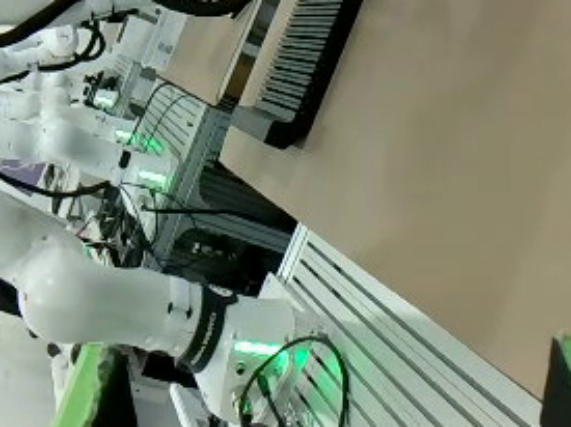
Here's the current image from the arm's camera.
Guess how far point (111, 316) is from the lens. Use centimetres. Looks like 97.8 centimetres.
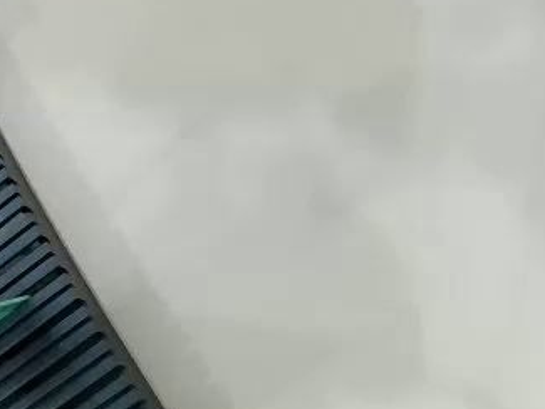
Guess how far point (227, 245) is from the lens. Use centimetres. Looks like 25.4 centimetres.
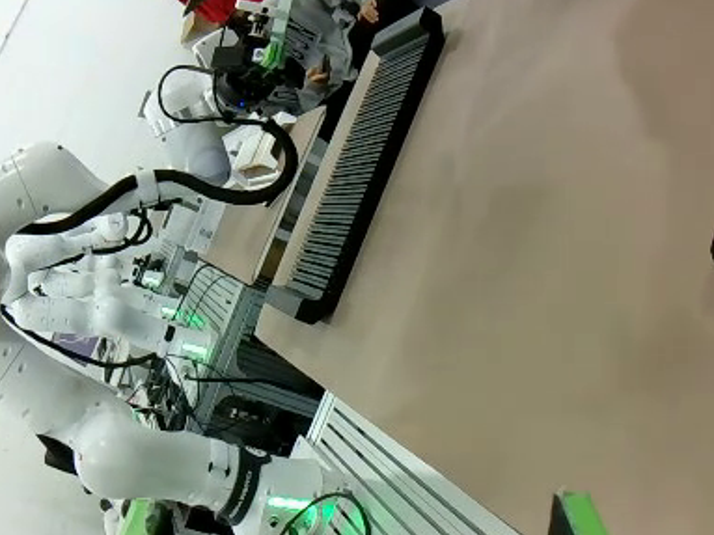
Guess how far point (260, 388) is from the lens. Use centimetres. Looks like 212.2 centimetres.
